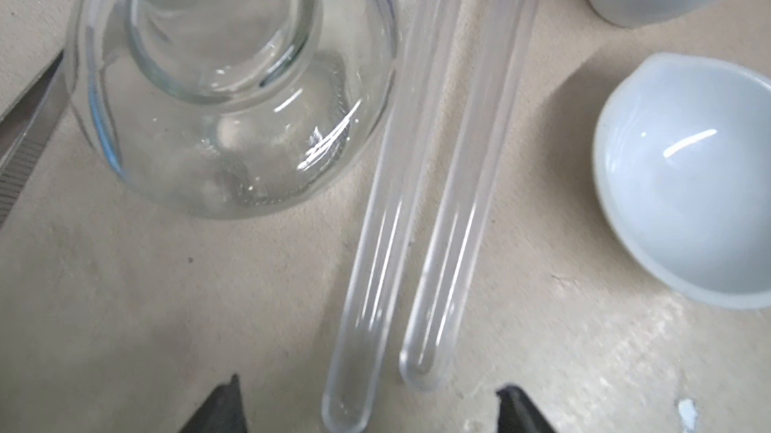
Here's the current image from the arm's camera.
Suppose the picture is rotated 270 degrees counterclockwise. Is the dishes at (719,181) then in the top or bottom half?
=> bottom
After mirroring the image top-to-bottom, is the dishes at (719,181) on the left or right side?
=> right
